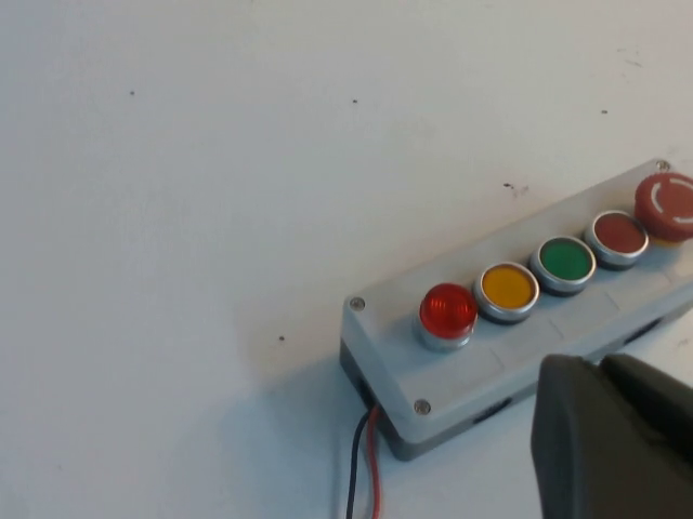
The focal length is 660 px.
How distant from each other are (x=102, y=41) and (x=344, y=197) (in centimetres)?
24.3

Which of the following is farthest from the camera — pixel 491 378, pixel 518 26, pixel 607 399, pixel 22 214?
pixel 518 26

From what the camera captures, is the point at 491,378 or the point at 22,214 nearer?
the point at 491,378

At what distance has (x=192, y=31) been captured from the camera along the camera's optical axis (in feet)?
1.708

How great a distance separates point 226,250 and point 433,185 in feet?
0.469

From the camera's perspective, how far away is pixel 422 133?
1.528ft

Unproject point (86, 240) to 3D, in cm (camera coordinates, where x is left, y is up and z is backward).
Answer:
(16.8, 1.6, -42.5)

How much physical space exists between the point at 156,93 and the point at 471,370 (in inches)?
13.05

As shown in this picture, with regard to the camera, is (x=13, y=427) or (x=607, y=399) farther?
(x=13, y=427)

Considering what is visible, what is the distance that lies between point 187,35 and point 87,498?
35.0 cm

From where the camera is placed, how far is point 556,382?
0.352 ft

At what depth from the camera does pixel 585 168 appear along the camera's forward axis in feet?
1.445

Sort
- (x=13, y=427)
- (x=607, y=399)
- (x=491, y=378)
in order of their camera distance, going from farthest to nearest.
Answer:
(x=13, y=427)
(x=491, y=378)
(x=607, y=399)

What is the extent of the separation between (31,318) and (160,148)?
0.144 m

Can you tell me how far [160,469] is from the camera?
350 millimetres

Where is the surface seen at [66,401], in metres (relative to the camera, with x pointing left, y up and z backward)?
(0.157, -0.075, -0.369)

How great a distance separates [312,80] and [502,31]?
151 mm

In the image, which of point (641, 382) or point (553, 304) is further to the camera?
point (553, 304)

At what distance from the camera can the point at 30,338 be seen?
1.275 feet

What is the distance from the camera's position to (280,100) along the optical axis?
0.486 metres

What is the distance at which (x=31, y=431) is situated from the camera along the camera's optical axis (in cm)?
35.9

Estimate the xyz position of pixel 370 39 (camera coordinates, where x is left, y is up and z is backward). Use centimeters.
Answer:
(-1.7, 17.6, -51.3)

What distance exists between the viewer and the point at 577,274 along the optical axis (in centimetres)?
29.4
